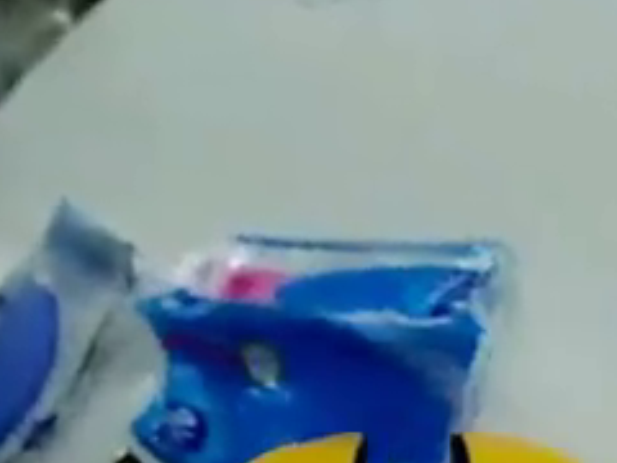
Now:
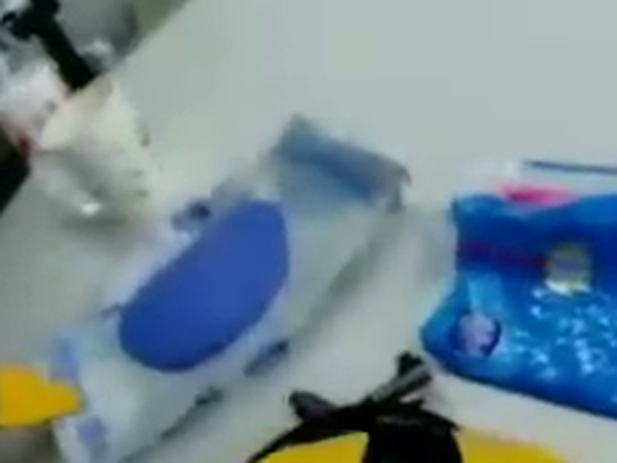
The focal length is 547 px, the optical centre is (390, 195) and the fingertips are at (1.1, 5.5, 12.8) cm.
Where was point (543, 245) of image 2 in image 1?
[236, 341]
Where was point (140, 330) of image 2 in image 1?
out of view
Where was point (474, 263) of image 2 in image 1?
[179, 358]
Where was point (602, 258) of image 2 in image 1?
[287, 353]
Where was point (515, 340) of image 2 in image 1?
[219, 434]
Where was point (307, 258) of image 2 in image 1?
[68, 342]
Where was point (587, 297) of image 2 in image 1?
[277, 391]
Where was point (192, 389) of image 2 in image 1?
out of view
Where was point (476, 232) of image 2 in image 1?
[172, 328]
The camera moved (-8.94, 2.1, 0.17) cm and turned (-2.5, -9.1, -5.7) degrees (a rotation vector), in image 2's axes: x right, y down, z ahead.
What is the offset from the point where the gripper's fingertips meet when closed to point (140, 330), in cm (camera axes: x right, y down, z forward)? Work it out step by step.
Same point in image 1: out of view, so can't triangulate
Depth by eye ≈ 25.8 cm
Right of the camera ≈ -13.1 cm
Down from the camera ≈ 7.1 cm
From the fingertips = (right, down, depth) - fingertips = (-13.1, 7.1, 25.8) - (1.1, 5.5, 12.8) = (-14.2, 1.6, 13.0) cm
Is that point where the fingertips would close? no
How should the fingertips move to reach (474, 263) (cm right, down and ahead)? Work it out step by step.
Same point in image 1: (179, 358)
Lens distortion: too large to triangulate
Depth by eye ≈ 21.3 cm
Right of the camera = (x - centre x) × depth / focal length = (474 - 390) × 21.3 / 547 = 3.3 cm
Down from the camera = (y - centre y) × depth / focal length = (263 - 195) × 21.3 / 547 = 2.6 cm
From the fingertips = (right, down, depth) - fingertips = (3.3, 2.6, 21.3) - (1.1, 5.5, 12.8) = (2.2, -2.9, 8.5) cm
Is that point where the fingertips would close? no
